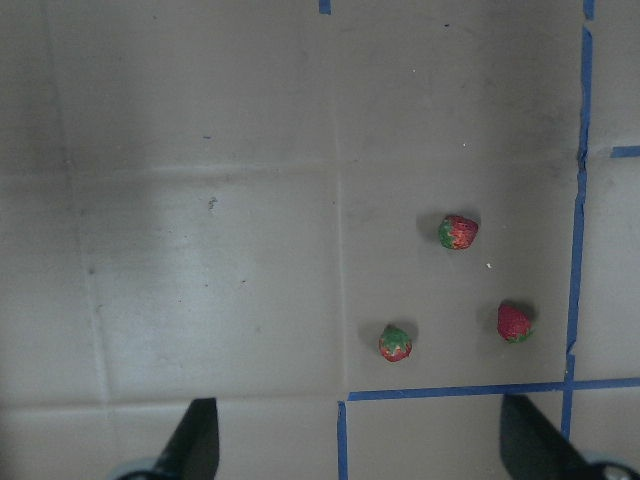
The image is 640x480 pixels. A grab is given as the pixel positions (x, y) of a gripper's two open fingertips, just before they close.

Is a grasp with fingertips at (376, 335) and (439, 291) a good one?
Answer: No

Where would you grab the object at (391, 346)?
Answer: [[368, 349], [418, 331]]

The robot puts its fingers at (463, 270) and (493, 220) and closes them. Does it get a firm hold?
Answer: No

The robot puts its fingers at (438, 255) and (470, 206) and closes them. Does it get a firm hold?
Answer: Yes

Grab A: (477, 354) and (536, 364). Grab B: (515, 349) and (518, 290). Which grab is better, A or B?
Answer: B

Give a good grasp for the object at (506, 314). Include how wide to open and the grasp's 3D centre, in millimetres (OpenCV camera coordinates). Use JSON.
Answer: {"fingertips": [[490, 339], [526, 303]], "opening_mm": 50, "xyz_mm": [185, 81, 462]}

